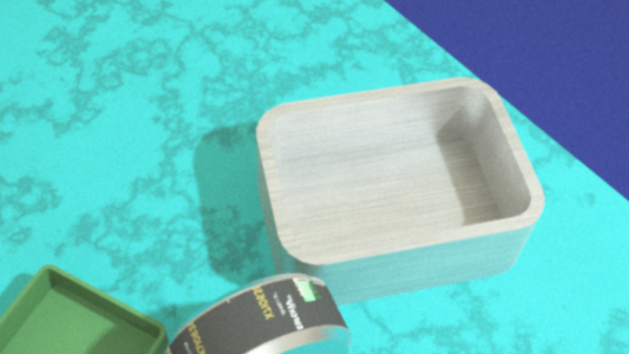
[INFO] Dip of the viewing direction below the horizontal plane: 57 degrees
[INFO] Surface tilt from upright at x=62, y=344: 90 degrees
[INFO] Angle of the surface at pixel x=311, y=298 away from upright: 51 degrees
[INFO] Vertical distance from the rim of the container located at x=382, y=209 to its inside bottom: 0.047 metres
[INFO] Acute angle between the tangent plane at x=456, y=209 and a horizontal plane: 0 degrees
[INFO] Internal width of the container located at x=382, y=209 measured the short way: 0.088 metres
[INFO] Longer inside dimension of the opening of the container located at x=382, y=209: 0.129 metres
